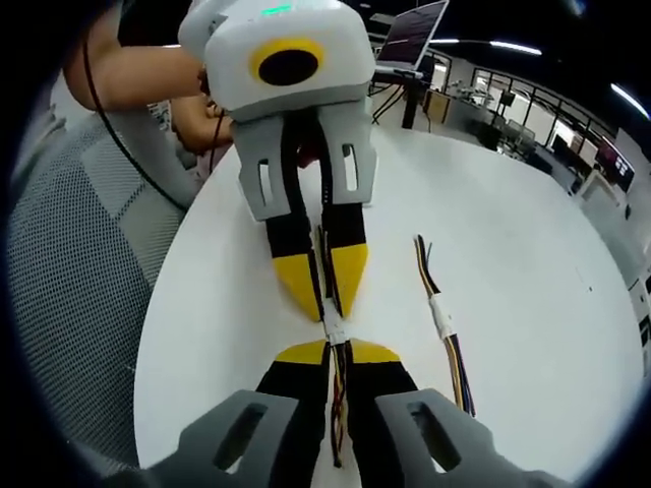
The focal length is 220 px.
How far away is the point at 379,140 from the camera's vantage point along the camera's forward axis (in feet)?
1.220

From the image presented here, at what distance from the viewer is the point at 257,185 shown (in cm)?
11.5

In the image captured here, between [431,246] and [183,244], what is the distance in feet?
0.785

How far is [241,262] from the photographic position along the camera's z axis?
164 mm

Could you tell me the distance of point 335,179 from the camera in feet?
0.376

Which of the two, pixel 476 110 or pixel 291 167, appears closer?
pixel 291 167

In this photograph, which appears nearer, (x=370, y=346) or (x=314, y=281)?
(x=370, y=346)

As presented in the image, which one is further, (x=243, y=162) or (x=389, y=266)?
(x=389, y=266)

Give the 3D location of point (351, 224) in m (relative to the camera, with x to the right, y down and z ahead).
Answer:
(0.010, -0.013, 0.120)

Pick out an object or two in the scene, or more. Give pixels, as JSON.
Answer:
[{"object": "spare joined cable", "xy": [442, 315]}, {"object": "laptop", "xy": [412, 22]}]

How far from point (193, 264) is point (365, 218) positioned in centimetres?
16.8

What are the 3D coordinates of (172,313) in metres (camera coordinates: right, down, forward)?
(-0.125, 0.051, 0.126)

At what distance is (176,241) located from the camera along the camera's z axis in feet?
0.570

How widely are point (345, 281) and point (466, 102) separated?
5259mm

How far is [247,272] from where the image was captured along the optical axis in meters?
0.159

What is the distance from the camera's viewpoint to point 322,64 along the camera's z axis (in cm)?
6.3

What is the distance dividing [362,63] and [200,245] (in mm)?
189

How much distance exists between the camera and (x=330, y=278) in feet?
0.515
